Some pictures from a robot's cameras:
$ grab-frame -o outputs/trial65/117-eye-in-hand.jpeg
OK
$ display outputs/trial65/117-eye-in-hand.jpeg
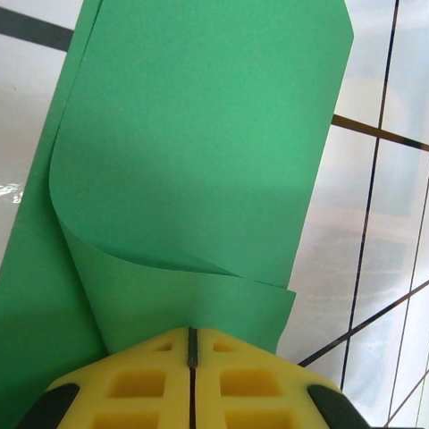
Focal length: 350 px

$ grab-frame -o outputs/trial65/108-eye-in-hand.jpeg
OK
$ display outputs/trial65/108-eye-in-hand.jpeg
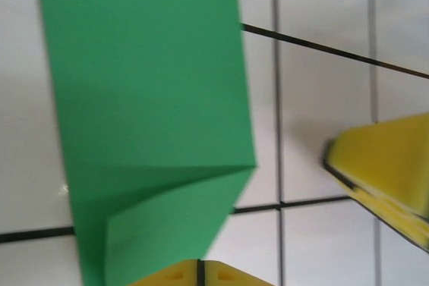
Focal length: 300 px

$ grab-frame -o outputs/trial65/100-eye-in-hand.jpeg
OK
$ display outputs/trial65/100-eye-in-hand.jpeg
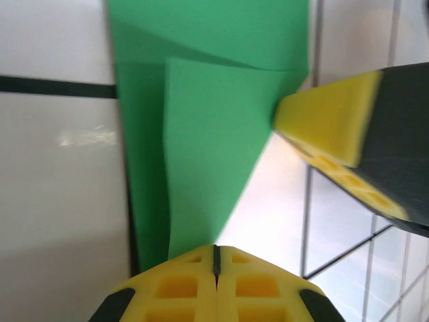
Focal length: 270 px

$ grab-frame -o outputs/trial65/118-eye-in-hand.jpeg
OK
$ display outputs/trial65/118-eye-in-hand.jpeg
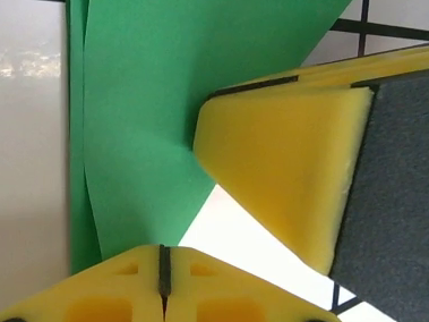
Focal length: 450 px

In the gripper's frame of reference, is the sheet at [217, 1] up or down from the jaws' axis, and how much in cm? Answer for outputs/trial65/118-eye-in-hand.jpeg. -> 4.7 centimetres up
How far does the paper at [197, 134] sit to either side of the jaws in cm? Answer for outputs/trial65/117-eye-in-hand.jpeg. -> 0.1 centimetres to the right
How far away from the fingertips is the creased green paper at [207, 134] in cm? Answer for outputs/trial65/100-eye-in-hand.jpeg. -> 4.5 centimetres
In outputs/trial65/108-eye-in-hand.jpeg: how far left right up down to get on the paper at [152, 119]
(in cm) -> 2.2 centimetres to the left / 3.1 centimetres up
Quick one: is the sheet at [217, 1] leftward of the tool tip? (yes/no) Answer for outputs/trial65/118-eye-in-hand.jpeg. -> no
